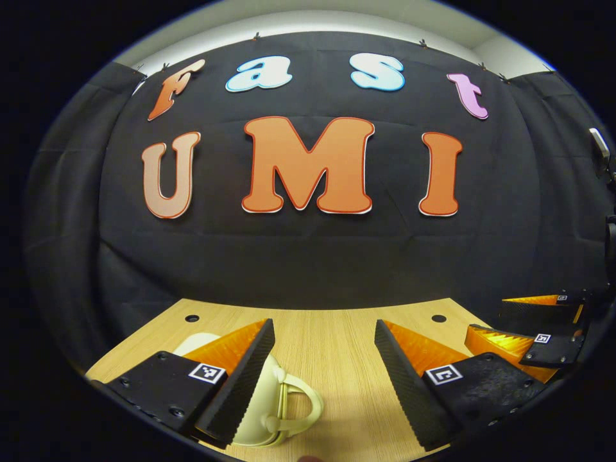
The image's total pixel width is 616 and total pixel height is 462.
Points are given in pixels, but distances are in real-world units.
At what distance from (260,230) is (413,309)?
2.033 ft

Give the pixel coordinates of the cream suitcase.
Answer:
(276,402)

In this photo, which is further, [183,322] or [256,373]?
[183,322]

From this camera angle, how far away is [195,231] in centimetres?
63.1

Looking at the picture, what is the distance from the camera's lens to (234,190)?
57.5 cm

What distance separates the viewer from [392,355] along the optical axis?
0.095 m

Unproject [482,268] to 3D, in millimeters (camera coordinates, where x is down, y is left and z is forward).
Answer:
(167, -688, 582)

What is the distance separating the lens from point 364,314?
2.096ft

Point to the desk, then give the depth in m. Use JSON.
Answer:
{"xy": [333, 346], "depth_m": 0.483}

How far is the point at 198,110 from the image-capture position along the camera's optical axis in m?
0.513

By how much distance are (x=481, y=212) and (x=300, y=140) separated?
2.162ft

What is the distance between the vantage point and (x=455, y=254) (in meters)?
0.578

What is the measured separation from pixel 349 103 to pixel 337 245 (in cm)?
48.5

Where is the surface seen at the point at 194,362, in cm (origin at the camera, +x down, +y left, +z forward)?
(7.4, 6.0, 7.1)

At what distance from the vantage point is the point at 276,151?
529 mm

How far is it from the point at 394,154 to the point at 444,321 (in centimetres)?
63.8

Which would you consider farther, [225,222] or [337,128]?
[225,222]

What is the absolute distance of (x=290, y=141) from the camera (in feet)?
1.697
